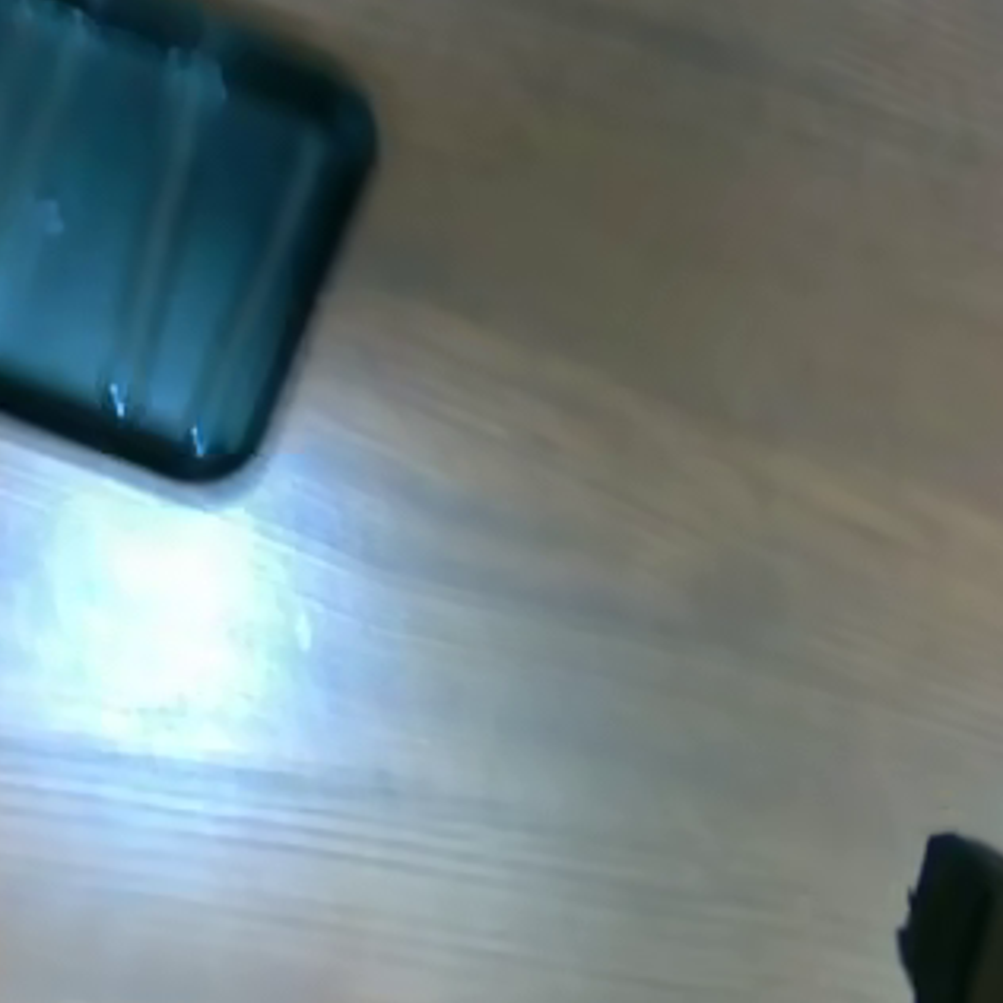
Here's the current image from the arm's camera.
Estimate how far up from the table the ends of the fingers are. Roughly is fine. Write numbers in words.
eleven inches
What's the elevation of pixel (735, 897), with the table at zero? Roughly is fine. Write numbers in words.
zero inches
